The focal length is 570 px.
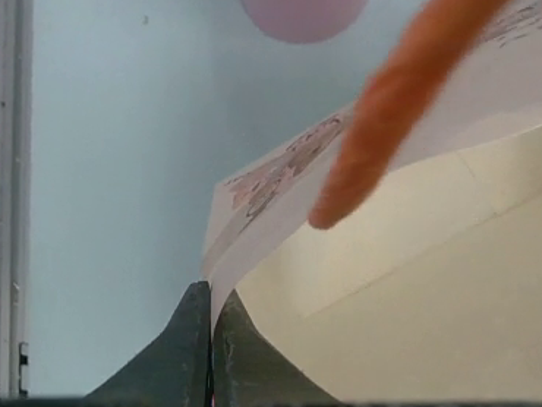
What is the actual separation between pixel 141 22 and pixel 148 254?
0.643 ft

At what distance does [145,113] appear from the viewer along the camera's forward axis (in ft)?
1.53

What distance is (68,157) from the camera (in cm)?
46.8

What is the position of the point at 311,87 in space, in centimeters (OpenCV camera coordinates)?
(3.1, -9.3, 46.1)

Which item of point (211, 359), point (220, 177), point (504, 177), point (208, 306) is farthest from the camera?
point (220, 177)

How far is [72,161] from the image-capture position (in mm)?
467

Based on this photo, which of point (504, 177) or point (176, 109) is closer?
point (504, 177)

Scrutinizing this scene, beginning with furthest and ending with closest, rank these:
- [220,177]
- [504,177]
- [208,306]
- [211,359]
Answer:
[220,177] > [504,177] > [208,306] > [211,359]

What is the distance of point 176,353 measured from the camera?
94mm

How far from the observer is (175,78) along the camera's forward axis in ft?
1.54

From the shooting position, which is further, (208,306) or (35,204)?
(35,204)

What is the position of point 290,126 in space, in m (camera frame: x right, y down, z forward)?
(0.015, -0.061, 0.458)

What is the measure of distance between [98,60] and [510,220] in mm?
357

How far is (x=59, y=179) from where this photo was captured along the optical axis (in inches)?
18.38

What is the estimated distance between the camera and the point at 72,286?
45.6 cm

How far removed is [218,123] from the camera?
0.46 meters

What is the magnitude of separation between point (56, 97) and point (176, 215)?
14.9 cm

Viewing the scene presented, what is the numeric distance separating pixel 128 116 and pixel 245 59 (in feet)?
0.35

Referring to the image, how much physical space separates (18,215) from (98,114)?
0.12 metres

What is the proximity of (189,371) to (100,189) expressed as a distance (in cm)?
39.9

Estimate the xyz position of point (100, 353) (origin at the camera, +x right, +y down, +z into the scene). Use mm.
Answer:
(-139, 122, 449)

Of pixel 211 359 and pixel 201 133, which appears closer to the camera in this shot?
pixel 211 359

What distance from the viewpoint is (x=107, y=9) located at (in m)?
0.48
